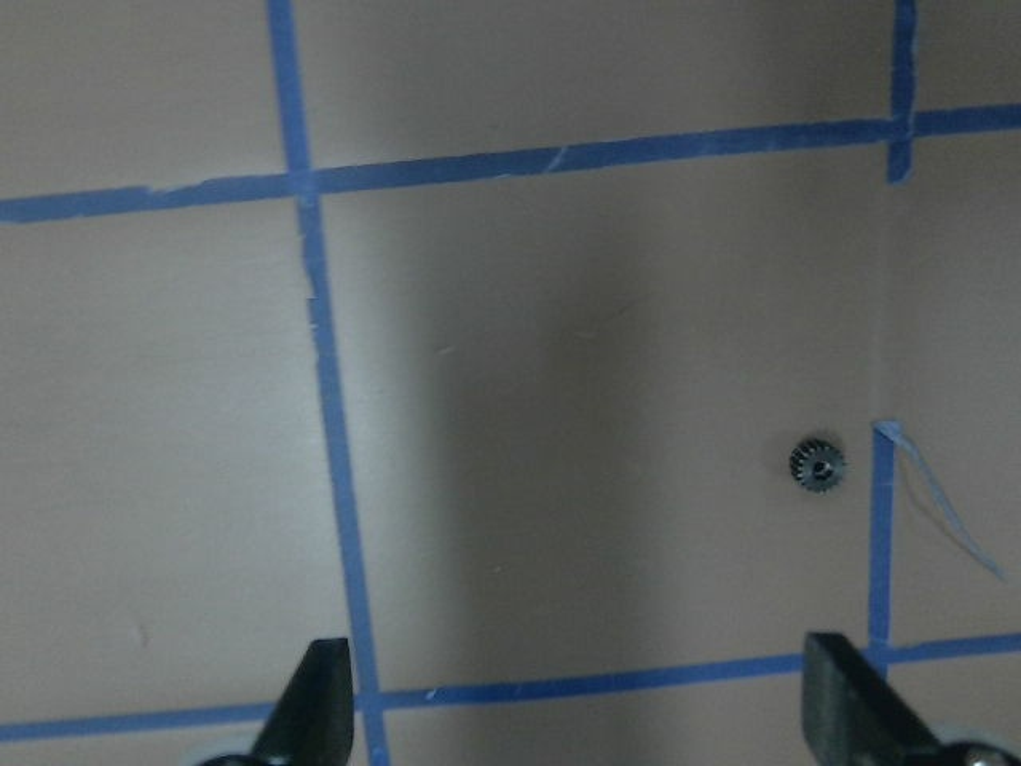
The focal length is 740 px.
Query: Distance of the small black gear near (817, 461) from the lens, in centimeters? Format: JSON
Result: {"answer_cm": 32.6}
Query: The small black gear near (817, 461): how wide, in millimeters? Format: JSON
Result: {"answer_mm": 23}
